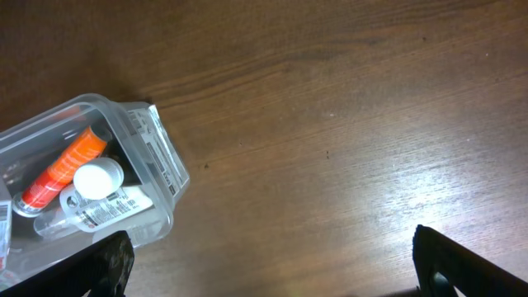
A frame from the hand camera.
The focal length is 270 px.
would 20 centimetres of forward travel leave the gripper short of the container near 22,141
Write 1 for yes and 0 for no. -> 0
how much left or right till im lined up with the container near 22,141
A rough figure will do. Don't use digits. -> Left twenty-two centimetres.
